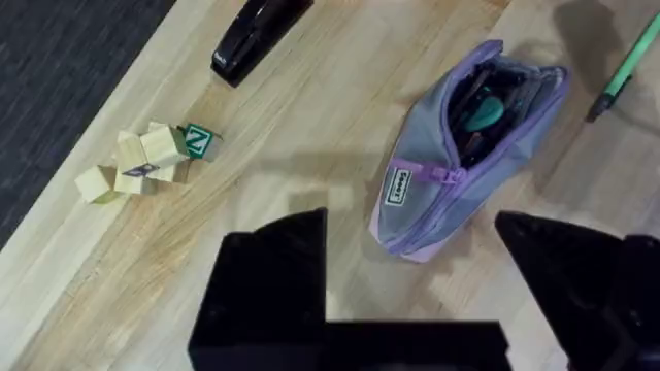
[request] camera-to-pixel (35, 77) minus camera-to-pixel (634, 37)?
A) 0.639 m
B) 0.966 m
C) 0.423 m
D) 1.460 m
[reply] B) 0.966 m
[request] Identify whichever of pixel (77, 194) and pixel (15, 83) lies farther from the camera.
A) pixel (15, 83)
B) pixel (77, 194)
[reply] A) pixel (15, 83)
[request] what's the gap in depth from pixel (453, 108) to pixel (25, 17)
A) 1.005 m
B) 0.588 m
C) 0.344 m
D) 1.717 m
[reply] A) 1.005 m
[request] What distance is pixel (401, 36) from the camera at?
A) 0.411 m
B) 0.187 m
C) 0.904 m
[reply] A) 0.411 m
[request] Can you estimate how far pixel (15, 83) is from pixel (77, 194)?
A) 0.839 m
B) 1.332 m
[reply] B) 1.332 m
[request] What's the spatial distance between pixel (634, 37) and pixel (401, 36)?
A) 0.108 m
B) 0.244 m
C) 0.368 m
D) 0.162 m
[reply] B) 0.244 m
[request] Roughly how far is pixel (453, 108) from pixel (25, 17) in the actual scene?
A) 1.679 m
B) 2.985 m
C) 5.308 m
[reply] A) 1.679 m
